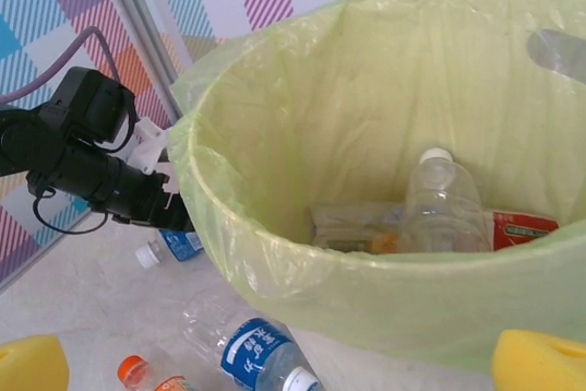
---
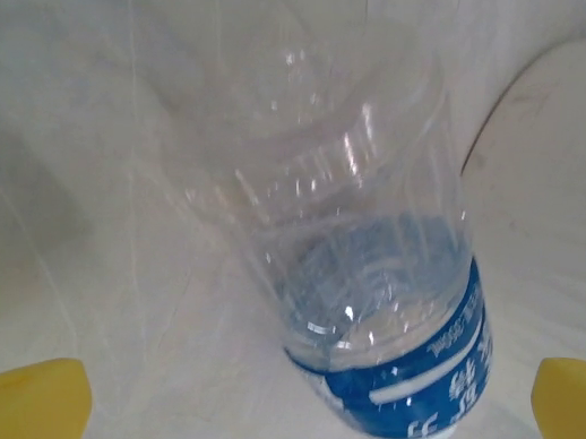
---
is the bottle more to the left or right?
right
